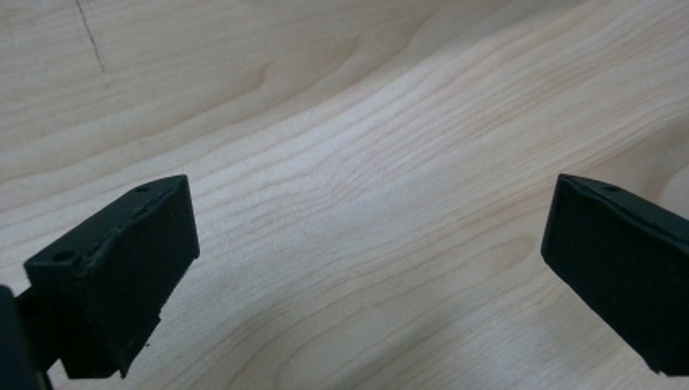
the table at (x=366, y=122) z distance from camera (metres):
0.157
the point at (x=301, y=20) distance from viewpoint (metres):
0.191
